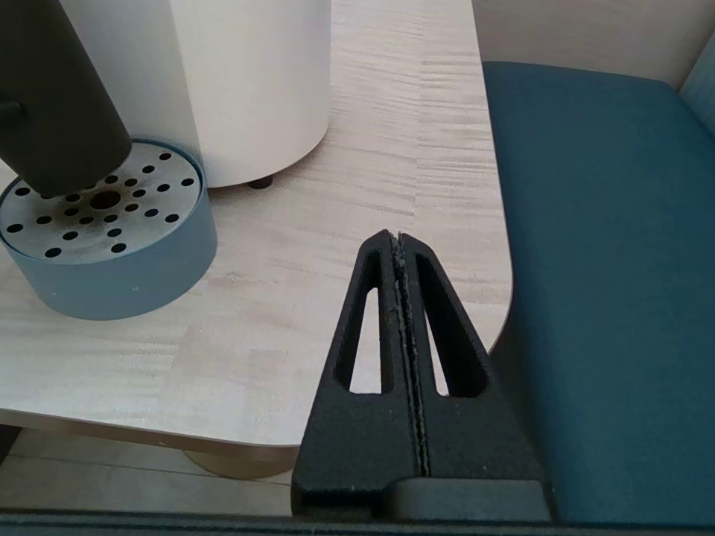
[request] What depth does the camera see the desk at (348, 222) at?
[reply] The depth is 35.2 cm.
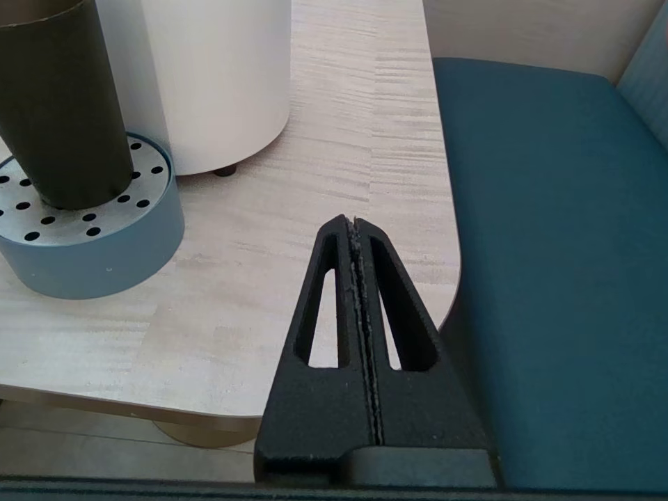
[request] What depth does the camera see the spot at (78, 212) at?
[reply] The depth is 26.3 cm.
